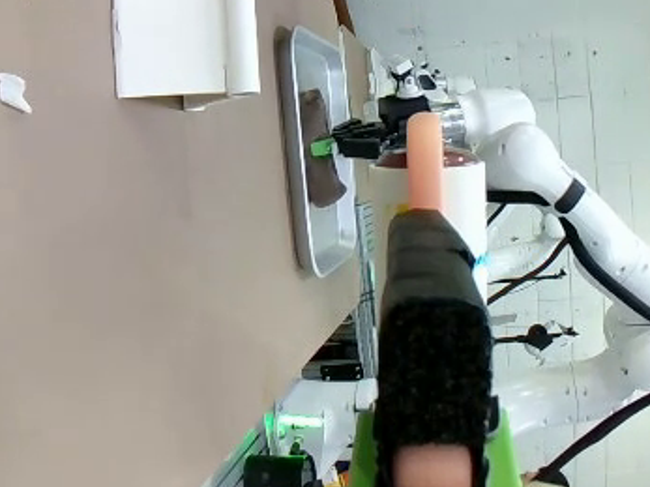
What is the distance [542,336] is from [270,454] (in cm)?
177.3

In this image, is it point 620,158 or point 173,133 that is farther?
point 620,158

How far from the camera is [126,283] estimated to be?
0.489 metres

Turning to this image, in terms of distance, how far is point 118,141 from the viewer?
492 millimetres

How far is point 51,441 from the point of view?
1.245 ft

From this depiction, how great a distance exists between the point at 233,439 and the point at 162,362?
0.166 metres

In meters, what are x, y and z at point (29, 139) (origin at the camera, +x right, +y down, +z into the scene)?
(-0.180, -0.062, 0.383)

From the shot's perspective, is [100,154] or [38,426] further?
[100,154]

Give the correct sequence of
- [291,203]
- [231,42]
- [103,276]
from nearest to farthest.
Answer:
1. [103,276]
2. [231,42]
3. [291,203]

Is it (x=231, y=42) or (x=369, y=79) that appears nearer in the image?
(x=231, y=42)

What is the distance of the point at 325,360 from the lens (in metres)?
2.370

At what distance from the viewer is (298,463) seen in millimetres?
1055

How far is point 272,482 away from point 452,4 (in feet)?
10.914

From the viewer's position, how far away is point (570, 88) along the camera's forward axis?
3618mm

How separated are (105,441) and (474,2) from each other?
3741mm

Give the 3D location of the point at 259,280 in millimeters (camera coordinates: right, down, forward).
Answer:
(-76, 42, 779)

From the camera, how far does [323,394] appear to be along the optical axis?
1177 mm

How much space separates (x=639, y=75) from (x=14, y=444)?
3860mm

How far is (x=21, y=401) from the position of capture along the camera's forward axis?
1.174 ft

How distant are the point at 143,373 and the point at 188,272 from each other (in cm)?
12.2

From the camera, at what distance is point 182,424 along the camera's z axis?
21.90 inches

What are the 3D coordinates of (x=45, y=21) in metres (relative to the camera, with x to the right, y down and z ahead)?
(-0.182, -0.141, 0.399)

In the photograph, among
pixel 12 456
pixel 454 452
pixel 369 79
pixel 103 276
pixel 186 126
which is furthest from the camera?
pixel 369 79
